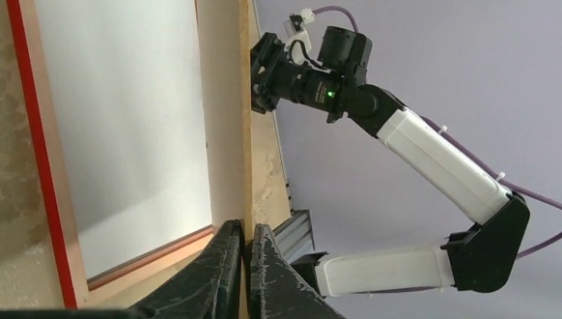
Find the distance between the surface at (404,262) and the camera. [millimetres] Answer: 569 millimeters
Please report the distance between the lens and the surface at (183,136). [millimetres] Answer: 611 millimeters
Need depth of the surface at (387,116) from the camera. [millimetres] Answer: 555 millimeters
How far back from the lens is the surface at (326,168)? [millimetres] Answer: 935 millimeters
